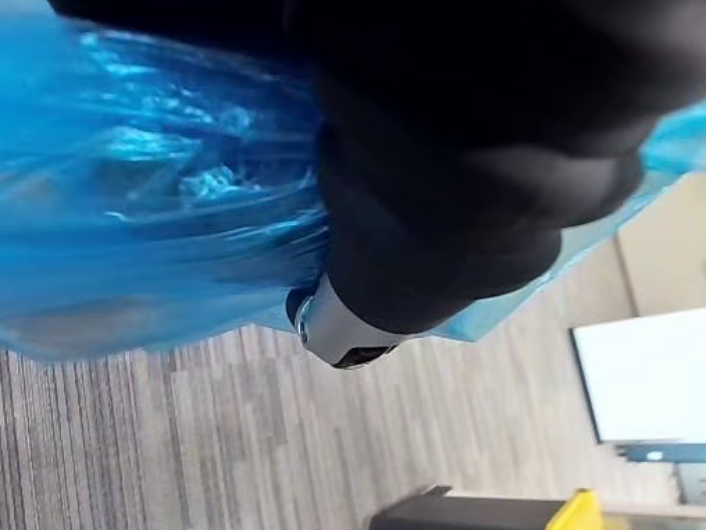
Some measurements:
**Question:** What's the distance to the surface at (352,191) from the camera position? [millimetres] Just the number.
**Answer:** 86

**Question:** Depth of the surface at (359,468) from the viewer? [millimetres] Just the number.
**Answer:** 942

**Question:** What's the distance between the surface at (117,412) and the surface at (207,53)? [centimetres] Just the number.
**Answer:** 63.9

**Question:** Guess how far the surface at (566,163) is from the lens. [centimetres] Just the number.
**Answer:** 6.6

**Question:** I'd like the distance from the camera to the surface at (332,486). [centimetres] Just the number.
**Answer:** 86.9

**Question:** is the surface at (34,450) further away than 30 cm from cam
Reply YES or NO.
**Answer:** YES

